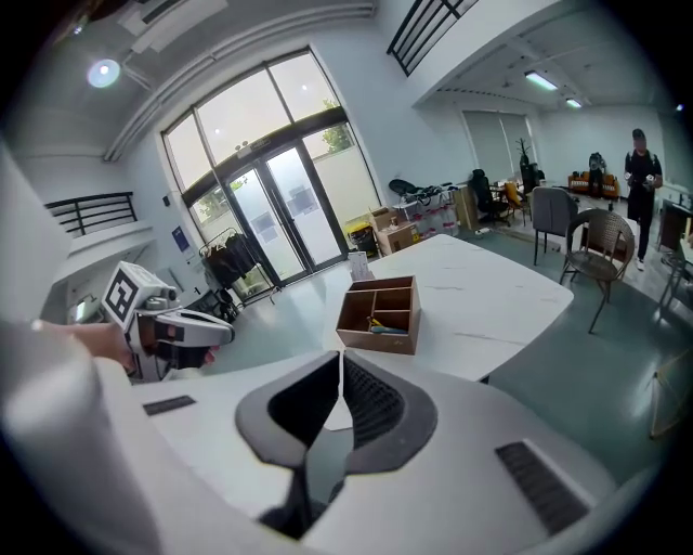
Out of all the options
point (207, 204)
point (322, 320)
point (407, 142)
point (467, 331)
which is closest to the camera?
point (467, 331)

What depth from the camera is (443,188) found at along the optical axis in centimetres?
220.0

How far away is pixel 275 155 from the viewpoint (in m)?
2.473

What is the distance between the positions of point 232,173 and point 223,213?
2.581ft

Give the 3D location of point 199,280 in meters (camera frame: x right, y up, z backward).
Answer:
(-2.958, -0.140, -2.691)

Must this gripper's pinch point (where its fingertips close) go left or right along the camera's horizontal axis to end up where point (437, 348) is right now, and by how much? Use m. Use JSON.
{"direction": "right", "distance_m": 0.220}

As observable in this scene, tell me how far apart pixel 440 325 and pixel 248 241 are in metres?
3.328

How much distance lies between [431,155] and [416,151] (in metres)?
0.330

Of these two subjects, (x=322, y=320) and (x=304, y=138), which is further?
(x=304, y=138)

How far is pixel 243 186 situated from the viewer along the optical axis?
2638 mm

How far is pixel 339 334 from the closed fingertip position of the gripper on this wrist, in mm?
336

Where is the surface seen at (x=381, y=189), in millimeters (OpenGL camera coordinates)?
(635, 1471, -2650)

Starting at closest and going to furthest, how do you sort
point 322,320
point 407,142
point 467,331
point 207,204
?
point 467,331 < point 322,320 < point 407,142 < point 207,204

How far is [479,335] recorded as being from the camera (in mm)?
301

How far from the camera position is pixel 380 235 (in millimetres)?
2512

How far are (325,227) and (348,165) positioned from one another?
125.4cm

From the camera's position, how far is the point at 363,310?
48.2cm

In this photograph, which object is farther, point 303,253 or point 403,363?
point 303,253

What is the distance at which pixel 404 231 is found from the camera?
2203mm

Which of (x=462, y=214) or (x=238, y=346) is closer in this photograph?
(x=238, y=346)

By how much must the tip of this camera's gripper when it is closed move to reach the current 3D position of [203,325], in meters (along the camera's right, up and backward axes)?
(-0.172, -0.013, -0.056)

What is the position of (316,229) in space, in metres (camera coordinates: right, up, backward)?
(-0.557, 0.858, -3.106)

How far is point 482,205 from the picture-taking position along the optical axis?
2716 millimetres

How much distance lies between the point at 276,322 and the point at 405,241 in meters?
2.239

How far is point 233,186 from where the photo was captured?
260.1 centimetres

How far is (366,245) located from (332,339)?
8.395ft

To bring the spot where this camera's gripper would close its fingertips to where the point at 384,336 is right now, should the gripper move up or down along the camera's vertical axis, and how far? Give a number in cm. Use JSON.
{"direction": "down", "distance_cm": 8.8}
